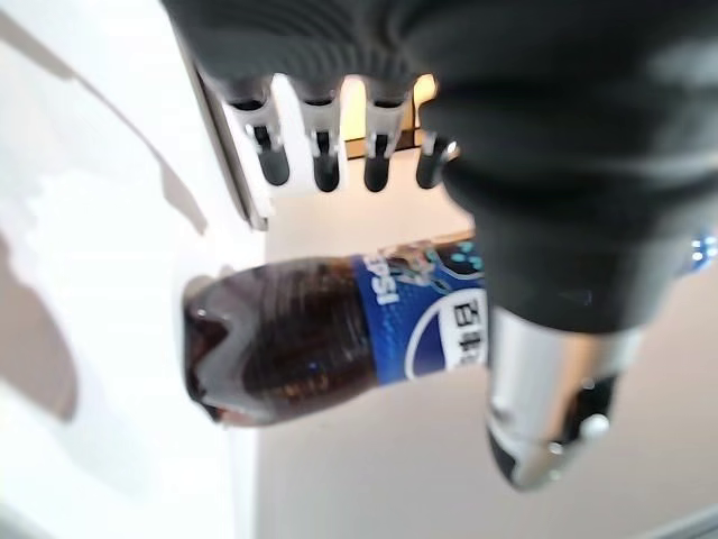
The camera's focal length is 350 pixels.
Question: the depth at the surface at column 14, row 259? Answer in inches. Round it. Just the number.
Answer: 3

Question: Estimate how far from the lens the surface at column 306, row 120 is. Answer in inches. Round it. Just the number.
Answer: 6

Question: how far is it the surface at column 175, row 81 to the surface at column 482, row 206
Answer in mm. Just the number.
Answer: 214

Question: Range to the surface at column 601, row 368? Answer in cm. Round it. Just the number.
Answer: 7

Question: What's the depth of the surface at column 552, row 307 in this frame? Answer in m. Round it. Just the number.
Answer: 0.07

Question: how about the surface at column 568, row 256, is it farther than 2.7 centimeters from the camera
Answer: yep

